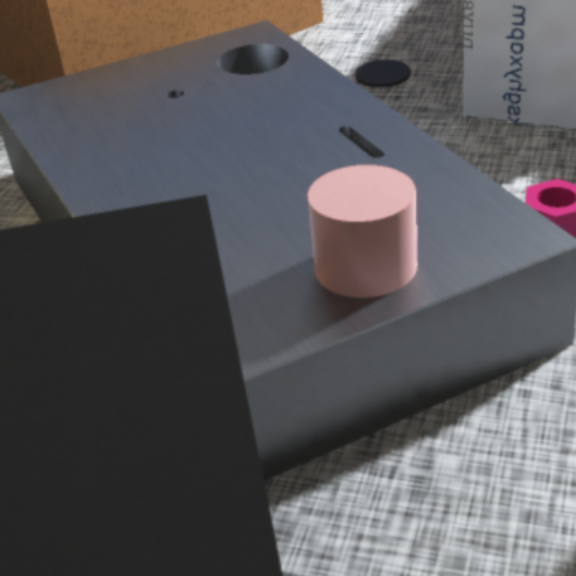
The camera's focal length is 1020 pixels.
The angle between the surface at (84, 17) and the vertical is 0°.
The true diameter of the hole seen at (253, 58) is 25 millimetres.
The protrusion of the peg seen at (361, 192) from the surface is 22 millimetres.
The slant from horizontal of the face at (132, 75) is 0°.
